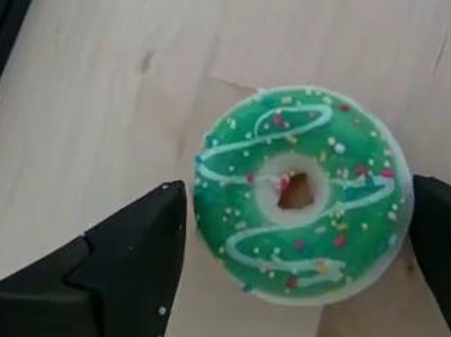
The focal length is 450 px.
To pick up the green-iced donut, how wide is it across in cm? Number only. 4.6
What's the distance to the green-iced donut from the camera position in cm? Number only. 9.1
